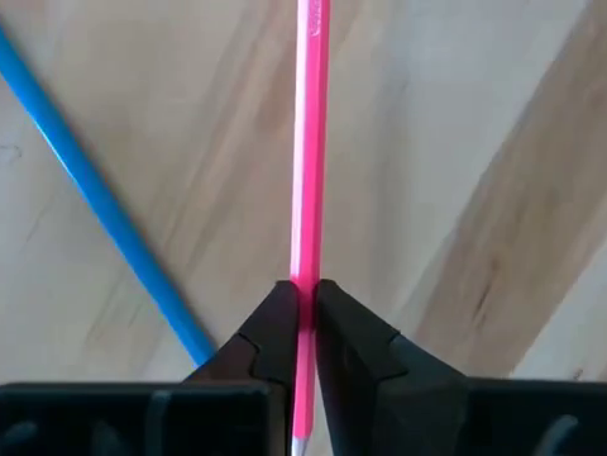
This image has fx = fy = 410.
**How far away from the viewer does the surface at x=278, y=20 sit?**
The camera is 125 mm from the surface at x=278, y=20.

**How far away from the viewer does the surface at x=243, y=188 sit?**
The camera is 133 mm from the surface at x=243, y=188.

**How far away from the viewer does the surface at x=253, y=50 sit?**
The camera is 126 mm from the surface at x=253, y=50.

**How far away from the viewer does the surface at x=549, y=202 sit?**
The camera is 138 mm from the surface at x=549, y=202.

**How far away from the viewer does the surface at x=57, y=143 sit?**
The camera is 127 mm from the surface at x=57, y=143.

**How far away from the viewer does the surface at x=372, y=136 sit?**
The camera is 132 mm from the surface at x=372, y=136.

